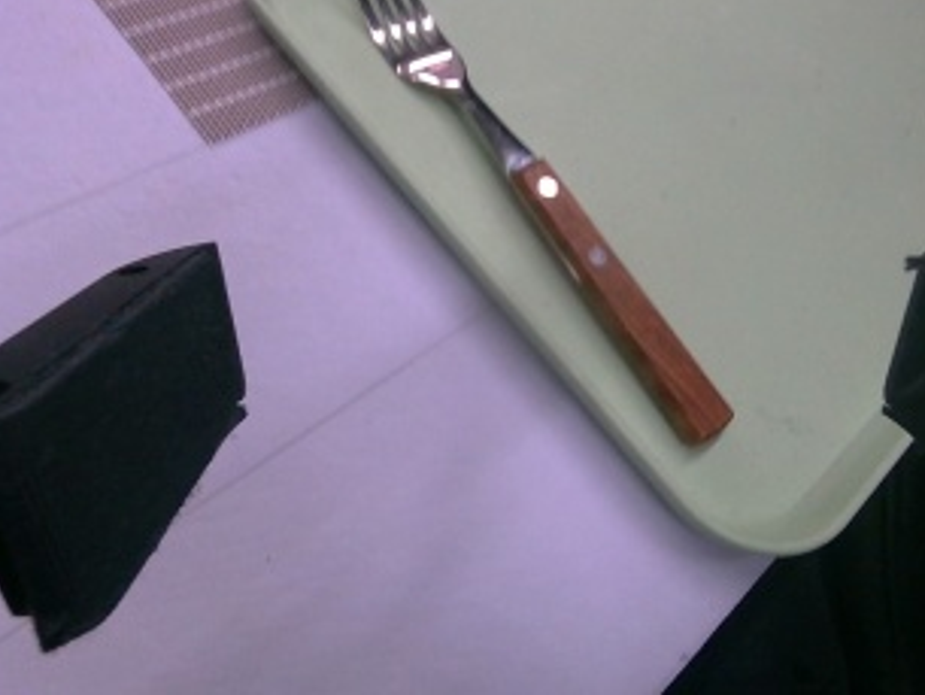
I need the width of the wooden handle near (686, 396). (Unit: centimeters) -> Around 1.6 cm.
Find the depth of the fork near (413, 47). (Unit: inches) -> Around 9.1 in.
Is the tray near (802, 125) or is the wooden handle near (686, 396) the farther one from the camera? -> The tray.
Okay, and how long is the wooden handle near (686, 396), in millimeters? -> Around 103 mm.
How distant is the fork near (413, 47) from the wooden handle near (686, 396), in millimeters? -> Around 151 mm.
